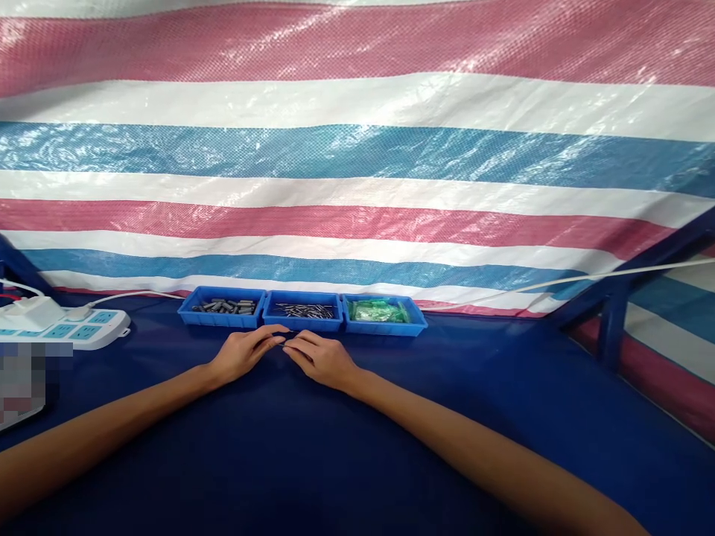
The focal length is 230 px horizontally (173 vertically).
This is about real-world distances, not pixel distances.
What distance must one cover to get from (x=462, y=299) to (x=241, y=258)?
1.591 feet

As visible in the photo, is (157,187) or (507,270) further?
(507,270)

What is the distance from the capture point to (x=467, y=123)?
1.041 feet

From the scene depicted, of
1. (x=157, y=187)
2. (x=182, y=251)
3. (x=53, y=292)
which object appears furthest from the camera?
(x=53, y=292)

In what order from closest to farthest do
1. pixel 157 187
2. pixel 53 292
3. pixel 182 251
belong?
pixel 157 187 < pixel 182 251 < pixel 53 292

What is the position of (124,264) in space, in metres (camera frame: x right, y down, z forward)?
(-0.440, -0.008, 0.354)

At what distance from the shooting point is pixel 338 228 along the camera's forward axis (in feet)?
1.300

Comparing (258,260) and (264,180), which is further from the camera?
(258,260)

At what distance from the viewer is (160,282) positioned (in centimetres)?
40.3

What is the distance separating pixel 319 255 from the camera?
42.5 centimetres

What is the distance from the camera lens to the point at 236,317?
391 mm

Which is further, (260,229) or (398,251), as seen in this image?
(398,251)

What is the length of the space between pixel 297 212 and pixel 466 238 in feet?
0.954

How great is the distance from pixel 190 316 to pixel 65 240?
0.297 meters

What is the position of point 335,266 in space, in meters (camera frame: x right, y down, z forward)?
(-0.043, -0.005, 0.448)

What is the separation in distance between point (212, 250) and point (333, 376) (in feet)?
1.086

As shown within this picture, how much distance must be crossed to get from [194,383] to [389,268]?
1.288 ft

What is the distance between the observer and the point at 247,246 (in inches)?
15.16

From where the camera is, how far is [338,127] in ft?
0.905

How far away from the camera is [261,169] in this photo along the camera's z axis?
0.967 feet

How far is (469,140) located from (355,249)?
237 millimetres

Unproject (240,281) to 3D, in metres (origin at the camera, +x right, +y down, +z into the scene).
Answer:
(-0.239, 0.037, 0.441)

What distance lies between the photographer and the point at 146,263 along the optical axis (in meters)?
0.356
